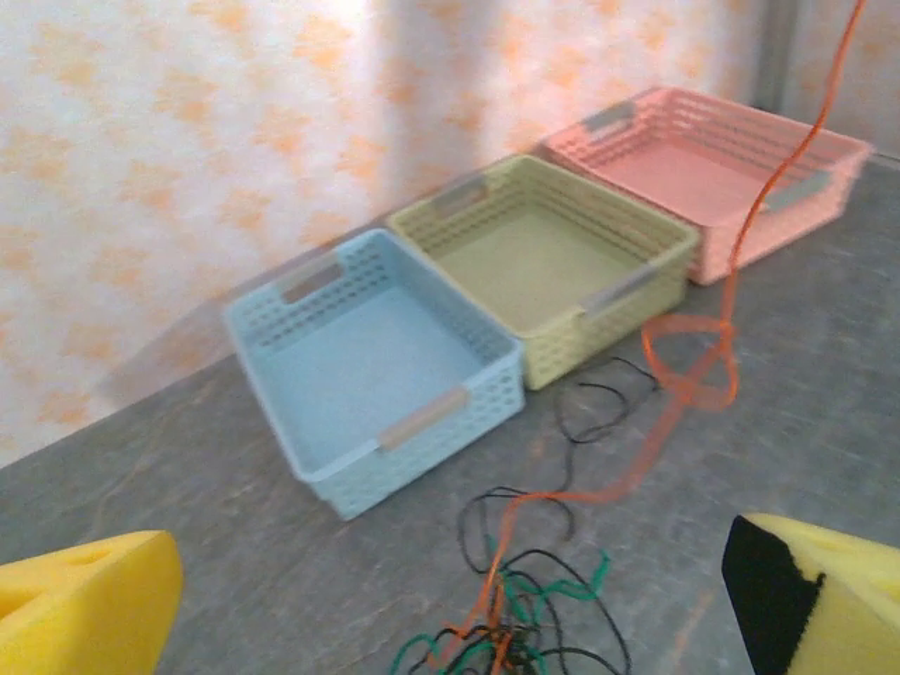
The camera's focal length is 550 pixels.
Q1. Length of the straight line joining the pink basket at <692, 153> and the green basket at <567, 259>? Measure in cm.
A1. 27.6 cm.

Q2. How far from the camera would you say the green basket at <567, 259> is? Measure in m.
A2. 0.658 m.

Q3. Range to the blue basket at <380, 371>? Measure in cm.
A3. 59.4 cm.

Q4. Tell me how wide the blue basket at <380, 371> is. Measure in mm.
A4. 212 mm.

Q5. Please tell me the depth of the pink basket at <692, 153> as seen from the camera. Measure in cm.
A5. 76.2 cm.

